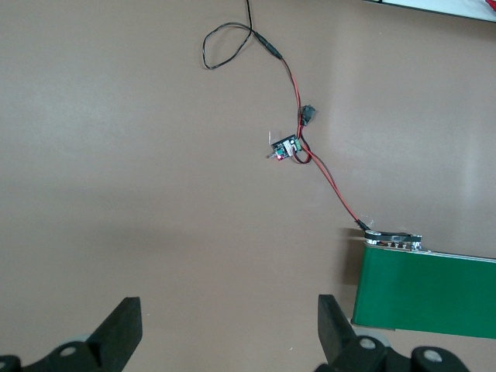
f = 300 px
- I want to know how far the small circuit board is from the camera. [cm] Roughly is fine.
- About 58 centimeters.
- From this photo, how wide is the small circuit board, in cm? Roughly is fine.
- About 4 centimeters.
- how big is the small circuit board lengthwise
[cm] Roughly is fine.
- About 6 centimeters.
